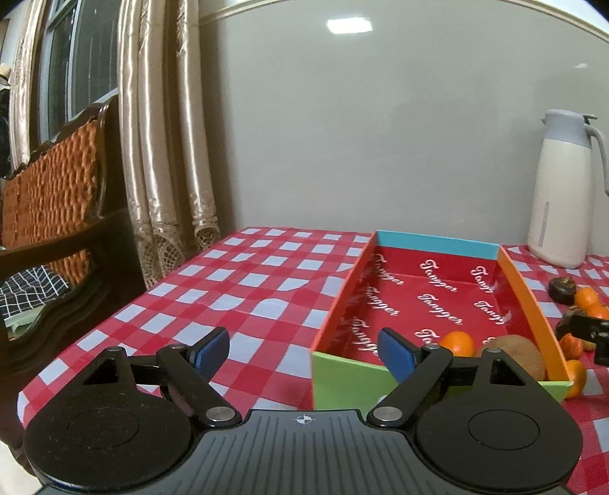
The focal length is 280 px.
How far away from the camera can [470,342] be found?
0.610 feet

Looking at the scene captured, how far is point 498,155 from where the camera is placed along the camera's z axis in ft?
1.395

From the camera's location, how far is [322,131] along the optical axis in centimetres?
52.6

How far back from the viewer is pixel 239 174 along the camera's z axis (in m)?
0.620

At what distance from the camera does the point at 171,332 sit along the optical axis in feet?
0.862

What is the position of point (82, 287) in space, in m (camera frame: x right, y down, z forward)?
(-0.559, 0.061, 0.552)

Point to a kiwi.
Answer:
(517, 356)

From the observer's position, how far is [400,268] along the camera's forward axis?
1.158ft

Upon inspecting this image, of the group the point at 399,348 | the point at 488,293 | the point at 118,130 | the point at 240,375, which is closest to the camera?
the point at 399,348

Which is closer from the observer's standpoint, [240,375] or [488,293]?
[240,375]

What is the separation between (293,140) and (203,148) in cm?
19.6

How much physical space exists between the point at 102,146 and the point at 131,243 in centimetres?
26.9

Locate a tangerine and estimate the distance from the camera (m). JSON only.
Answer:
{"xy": [458, 342], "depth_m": 0.188}

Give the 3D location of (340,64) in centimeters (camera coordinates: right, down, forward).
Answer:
(7.1, -39.1, 45.8)

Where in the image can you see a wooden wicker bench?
(57, 213)

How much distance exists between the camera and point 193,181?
0.566 metres

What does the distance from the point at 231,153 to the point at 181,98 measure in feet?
0.582

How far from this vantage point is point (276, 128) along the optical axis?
55.2 cm

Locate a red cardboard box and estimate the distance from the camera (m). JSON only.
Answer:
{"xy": [426, 289], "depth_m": 0.317}

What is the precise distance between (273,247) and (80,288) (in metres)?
0.520

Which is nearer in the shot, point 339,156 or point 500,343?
point 500,343
